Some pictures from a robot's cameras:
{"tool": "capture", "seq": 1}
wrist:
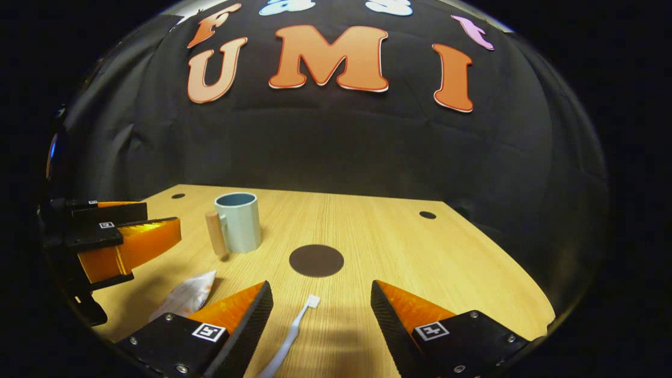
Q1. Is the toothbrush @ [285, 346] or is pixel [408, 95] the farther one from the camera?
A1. pixel [408, 95]

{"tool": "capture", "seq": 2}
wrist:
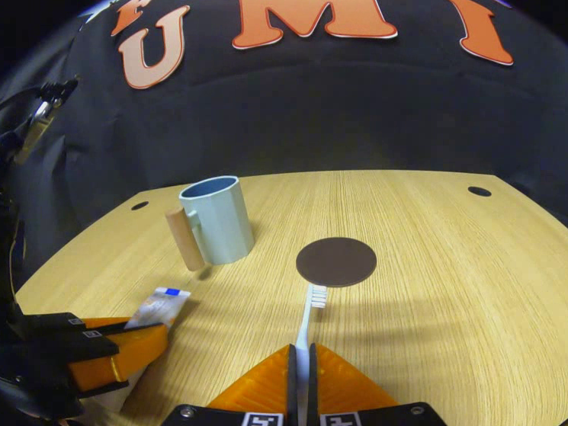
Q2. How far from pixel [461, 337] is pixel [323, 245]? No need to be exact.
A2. 185 mm

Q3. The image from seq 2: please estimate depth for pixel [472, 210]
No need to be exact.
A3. 302 mm

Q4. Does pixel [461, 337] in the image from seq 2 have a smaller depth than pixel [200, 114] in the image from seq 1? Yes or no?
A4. yes

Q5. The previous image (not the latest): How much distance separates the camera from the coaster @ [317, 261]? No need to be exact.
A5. 274 mm

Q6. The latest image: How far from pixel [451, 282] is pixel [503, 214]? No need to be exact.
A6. 228 mm

